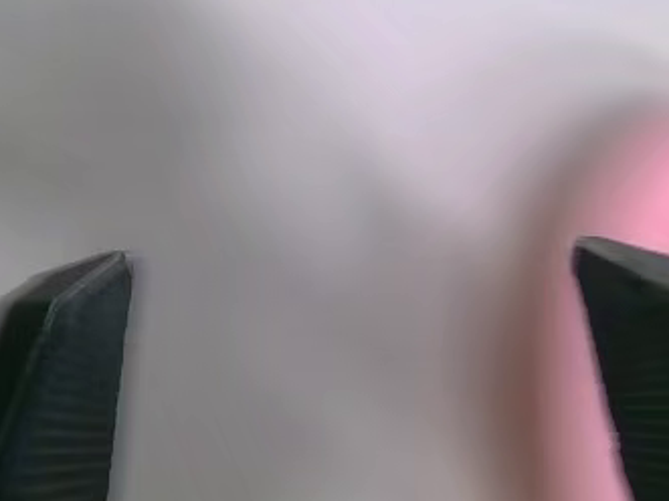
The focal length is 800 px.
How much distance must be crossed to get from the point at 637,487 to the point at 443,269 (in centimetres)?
8.5

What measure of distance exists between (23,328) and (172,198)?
0.231 feet

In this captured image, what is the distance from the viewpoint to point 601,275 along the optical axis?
3.84 inches

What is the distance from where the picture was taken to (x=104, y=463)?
0.082 meters

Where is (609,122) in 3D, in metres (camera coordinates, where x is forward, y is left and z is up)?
(0.208, -0.070, 0.033)

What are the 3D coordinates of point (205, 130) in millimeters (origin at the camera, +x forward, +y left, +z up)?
(151, 25, 23)

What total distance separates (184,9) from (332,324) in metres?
0.069

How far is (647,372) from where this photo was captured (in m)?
0.085

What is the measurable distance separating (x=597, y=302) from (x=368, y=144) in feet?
0.270

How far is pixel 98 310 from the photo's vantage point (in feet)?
0.277

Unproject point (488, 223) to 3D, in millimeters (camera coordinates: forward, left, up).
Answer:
(180, -34, 6)

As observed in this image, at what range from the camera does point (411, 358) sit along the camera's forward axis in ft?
0.513

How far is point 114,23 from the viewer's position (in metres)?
0.146

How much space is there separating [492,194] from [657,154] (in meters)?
0.058

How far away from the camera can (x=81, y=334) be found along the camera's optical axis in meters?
0.078

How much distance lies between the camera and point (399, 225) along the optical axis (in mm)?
168

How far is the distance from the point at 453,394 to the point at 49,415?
102mm

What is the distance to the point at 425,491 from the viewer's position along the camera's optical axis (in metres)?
0.146
